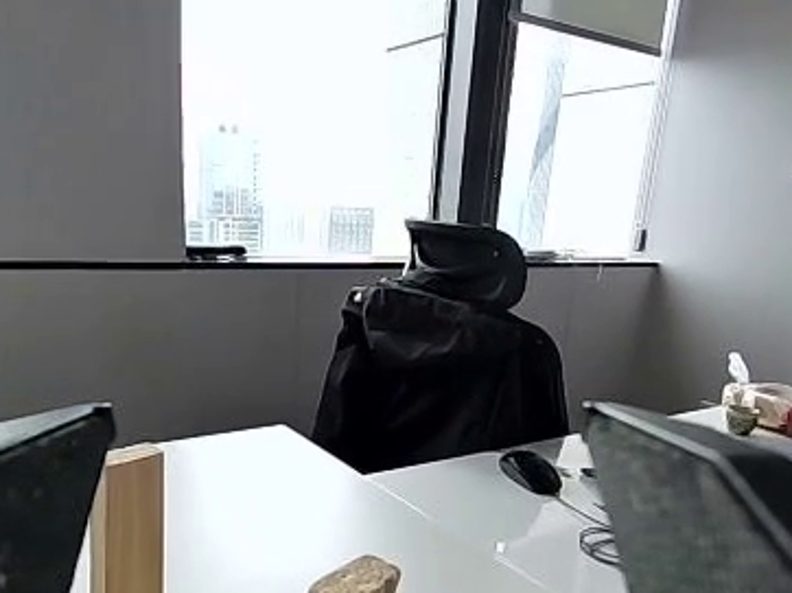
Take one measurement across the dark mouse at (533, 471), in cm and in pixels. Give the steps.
Real span ≈ 9.0 cm
Edges: (504, 454), (559, 487)
Span in pixels = √((559 − 504)² + (487 − 454)²) = 64 px
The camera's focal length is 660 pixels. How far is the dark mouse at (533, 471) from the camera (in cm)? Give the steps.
Distance from the camera = focal length × real span / span in pixels = 660 × 9.0 / 64 = 92.8 cm
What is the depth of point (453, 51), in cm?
211.0
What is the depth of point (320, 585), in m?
0.190
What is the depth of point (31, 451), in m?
0.080
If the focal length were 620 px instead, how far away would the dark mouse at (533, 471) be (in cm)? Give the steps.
Distance from the camera = focal length × real span / span in pixels = 620 × 9.0 / 64 = 87.2 cm
